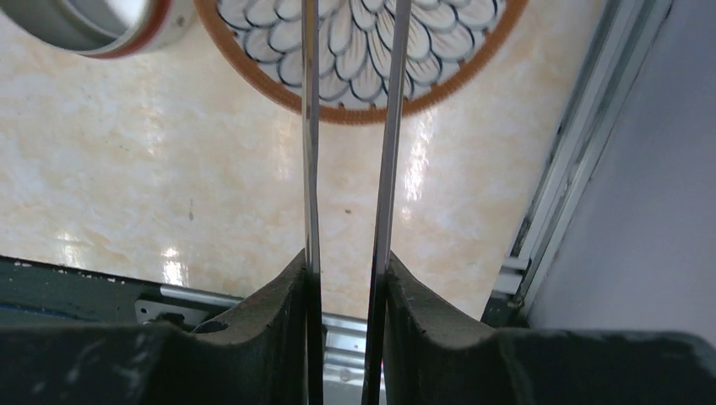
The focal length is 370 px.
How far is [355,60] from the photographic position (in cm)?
24.9

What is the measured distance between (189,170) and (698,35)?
0.38 meters

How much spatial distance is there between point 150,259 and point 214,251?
69 millimetres

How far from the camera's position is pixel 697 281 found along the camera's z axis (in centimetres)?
21.0

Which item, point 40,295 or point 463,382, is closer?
point 463,382

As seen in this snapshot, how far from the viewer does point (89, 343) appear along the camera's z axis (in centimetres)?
3.3

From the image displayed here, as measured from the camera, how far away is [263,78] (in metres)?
0.24

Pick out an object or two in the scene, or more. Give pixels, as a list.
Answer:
- frame rail (557, 211)

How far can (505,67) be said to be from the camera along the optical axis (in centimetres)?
25.4

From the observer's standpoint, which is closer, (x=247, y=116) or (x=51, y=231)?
(x=247, y=116)

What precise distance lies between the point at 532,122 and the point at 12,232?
485mm

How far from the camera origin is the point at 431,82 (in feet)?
0.77

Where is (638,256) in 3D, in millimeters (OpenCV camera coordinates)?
(200, 36, 258)

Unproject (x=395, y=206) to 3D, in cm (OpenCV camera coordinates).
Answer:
(3.1, 0.1, 30.7)

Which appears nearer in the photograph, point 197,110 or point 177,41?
point 177,41

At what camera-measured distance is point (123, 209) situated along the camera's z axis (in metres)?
0.33

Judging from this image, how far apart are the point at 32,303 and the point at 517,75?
0.52m

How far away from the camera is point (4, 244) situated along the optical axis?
362mm
